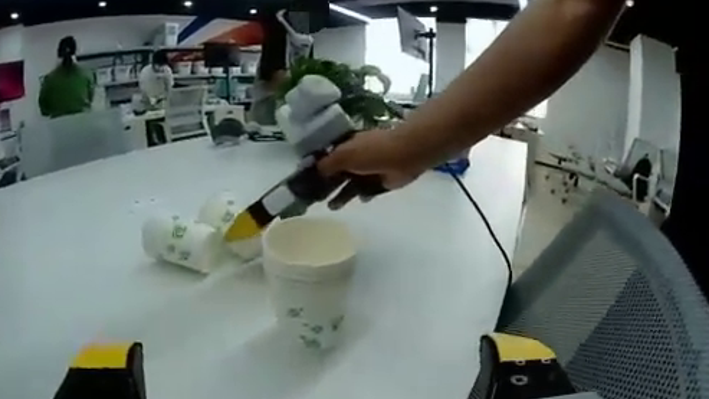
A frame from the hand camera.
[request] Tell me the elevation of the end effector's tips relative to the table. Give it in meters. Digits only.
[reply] 0.121
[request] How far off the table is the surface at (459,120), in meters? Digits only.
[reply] 0.191
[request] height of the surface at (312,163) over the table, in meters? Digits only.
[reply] 0.134
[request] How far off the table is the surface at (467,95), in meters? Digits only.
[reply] 0.215
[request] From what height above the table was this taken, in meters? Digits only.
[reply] 0.214
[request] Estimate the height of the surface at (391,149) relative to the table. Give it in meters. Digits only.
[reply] 0.155
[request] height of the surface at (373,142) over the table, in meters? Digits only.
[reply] 0.159
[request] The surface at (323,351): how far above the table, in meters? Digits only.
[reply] 0.000
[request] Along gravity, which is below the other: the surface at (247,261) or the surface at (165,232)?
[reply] surface at (247,261)
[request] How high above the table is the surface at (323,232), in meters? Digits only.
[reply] 0.098
